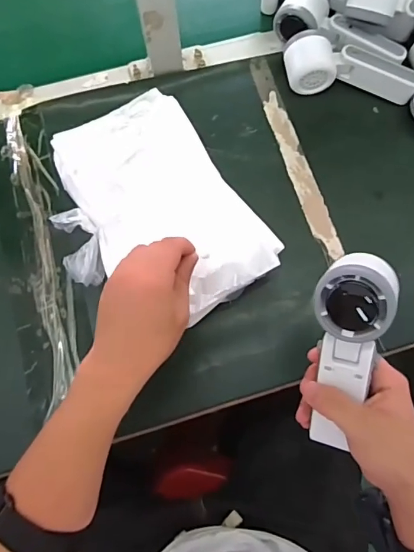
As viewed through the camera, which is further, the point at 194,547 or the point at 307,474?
the point at 307,474

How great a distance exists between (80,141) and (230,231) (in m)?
0.188

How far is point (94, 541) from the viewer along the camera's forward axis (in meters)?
0.616

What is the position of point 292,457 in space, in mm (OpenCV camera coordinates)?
(115, 241, 613)

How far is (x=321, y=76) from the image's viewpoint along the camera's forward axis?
0.531 meters

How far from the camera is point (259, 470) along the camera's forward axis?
0.603 meters

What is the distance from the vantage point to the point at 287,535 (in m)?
0.568

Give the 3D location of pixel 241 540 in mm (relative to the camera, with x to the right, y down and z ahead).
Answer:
(41, 304, 539)

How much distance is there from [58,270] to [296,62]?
37.5 cm

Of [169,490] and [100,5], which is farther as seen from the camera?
[169,490]

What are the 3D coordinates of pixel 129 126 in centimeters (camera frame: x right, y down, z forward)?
(-8.4, -16.5, 49.3)

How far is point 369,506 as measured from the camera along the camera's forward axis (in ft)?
1.388

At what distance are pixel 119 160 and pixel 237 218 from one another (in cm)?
14.0

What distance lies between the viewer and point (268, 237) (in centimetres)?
48.3

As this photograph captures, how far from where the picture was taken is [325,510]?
0.602 metres

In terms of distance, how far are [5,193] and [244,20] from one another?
40.6 centimetres

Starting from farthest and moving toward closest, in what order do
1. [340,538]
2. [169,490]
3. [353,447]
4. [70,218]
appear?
[169,490]
[340,538]
[70,218]
[353,447]

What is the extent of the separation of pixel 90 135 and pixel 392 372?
37.9cm

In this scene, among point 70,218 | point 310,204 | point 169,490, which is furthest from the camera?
point 169,490

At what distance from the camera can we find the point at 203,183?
492 millimetres

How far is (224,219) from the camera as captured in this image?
1.575 feet

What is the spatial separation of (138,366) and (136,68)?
40.8 centimetres

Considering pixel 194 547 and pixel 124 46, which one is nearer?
pixel 194 547
